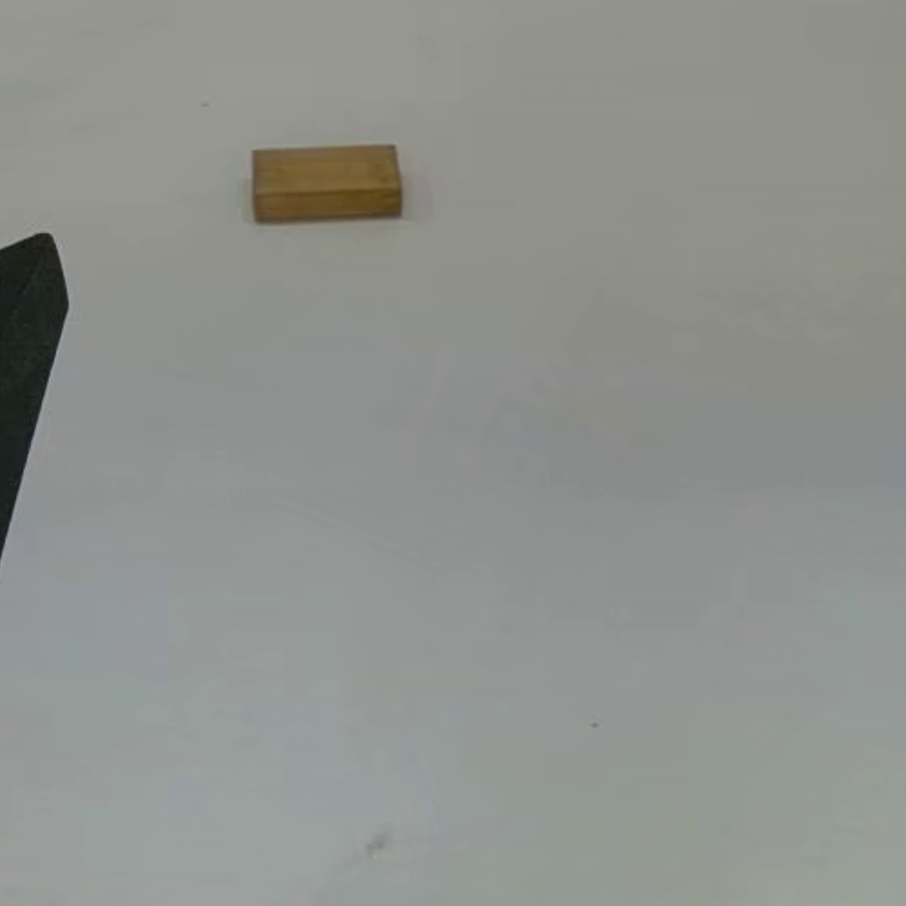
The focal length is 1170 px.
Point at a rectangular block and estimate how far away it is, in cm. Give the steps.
Position in the image: (324, 183)
Edge pixels: (249, 188), (403, 180)
Span in pixels = sqrt((403 - 249)^2 + (188 - 180)^2) = 154 px
Real span ≈ 5.9 cm
Distance from the camera = focal length * real span / span in pixels = 1170 * 5.9 / 154 = 44.8 cm
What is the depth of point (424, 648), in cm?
32.3
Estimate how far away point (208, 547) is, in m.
0.35
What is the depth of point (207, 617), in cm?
33.0
